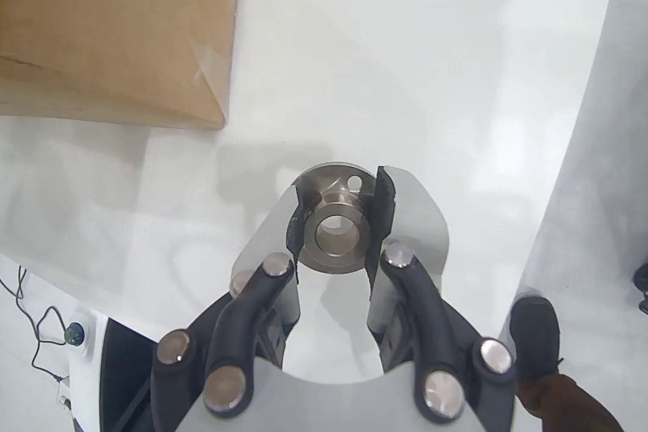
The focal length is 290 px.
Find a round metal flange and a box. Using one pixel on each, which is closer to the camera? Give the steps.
Round metal flange: at (336, 191), depth ~ 12.1 cm
Box: at (79, 30), depth ~ 8.3 cm
Compare the depths: 8.3 < 12.1
Closer: box
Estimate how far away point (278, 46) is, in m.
0.168
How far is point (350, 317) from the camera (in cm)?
17.2
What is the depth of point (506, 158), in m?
0.147
